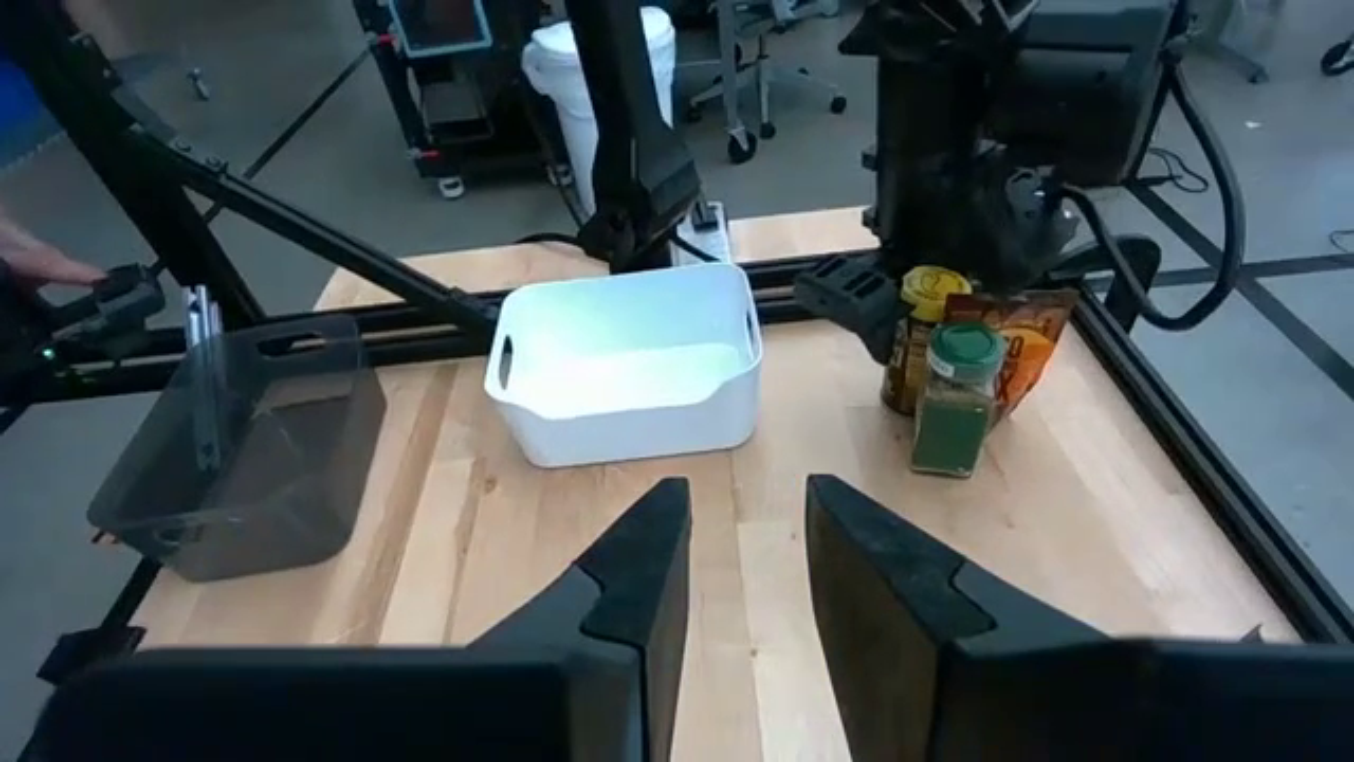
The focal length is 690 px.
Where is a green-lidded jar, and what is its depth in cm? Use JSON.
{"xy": [965, 352], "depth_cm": 41.5}
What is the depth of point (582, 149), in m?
2.311
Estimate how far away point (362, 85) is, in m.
3.844
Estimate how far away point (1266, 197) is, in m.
2.195
